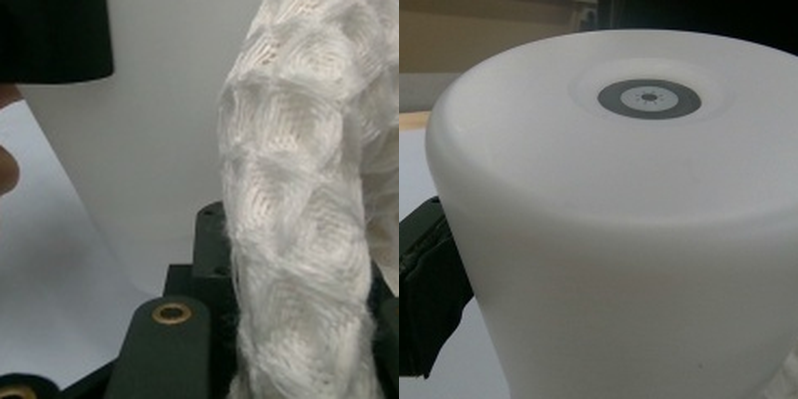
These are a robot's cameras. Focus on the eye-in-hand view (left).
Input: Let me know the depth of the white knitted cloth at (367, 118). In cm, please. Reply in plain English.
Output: From where the picture was taken, the white knitted cloth at (367, 118) is about 7.7 cm away.
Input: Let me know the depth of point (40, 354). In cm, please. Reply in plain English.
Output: From where the picture was taken, point (40, 354) is about 21.0 cm away.
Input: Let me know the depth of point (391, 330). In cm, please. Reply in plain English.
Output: From where the picture was taken, point (391, 330) is about 6.9 cm away.
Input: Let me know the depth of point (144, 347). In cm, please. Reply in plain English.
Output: From where the picture was taken, point (144, 347) is about 6.6 cm away.
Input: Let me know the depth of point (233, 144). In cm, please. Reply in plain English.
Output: From where the picture was taken, point (233, 144) is about 7.8 cm away.
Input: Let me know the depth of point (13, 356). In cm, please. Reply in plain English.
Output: From where the picture was taken, point (13, 356) is about 21.3 cm away.
